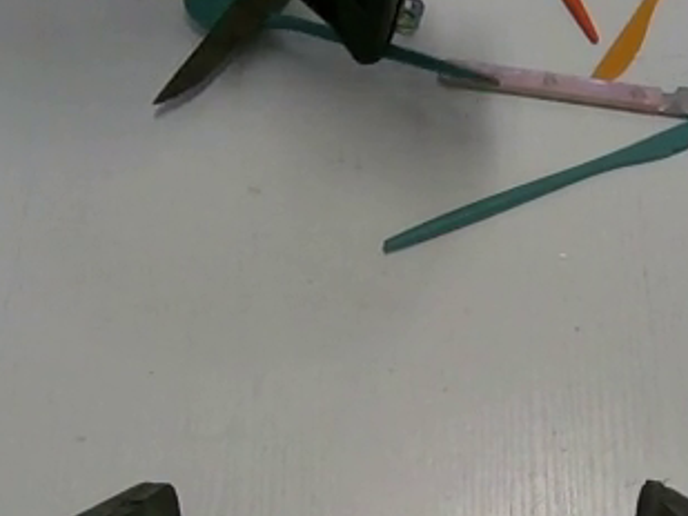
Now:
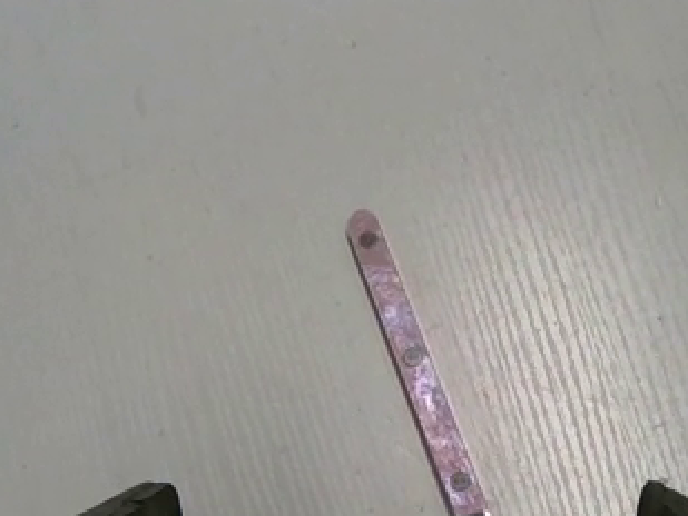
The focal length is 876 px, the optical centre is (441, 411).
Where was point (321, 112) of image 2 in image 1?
[403, 437]
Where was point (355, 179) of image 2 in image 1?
[414, 502]
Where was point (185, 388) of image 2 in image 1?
out of view
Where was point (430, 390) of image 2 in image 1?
out of view
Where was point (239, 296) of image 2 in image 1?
out of view
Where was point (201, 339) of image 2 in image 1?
out of view
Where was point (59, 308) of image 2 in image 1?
out of view
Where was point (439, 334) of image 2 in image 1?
out of view
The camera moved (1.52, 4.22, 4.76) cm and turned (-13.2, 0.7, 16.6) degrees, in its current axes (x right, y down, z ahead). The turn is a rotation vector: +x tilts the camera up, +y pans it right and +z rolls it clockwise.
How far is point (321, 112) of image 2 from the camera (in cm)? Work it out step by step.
Same point in image 1: (403, 437)
Lens distortion: small
Without the rotation = (403, 437) rotated by (13.2, -0.7, -16.6) degrees = (371, 247)
Parallax in y = 247 − 112 = 135 px
Pixels from centre = 247 − 411 = -164 px
Depth = (focal length × move down − pixels from centre × move ahead) ÷ parallax = (876 × 4.22 − (-164) × 4.76) ÷ 135 = (3696.72 − (-780.64)) ÷ 135 = 4477.36 ÷ 135 = 33.2 cm
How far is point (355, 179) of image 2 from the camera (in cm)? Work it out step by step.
Same point in image 1: (414, 502)
Lens distortion: small
Without the rotation = (414, 502) rotated by (13.2, -0.7, -16.6) degrees = (401, 308)
Parallax in y = 308 − 179 = 129 px
Pixels from centre = 308 − 411 = -103 px
Depth = (focal length × move down − pixels from centre × move ahead) ÷ parallax = (876 × 4.22 − (-103) × 4.76) ÷ 129 = (3696.72 − (-490.28)) ÷ 129 = 4187 ÷ 129 = 32.5 cm
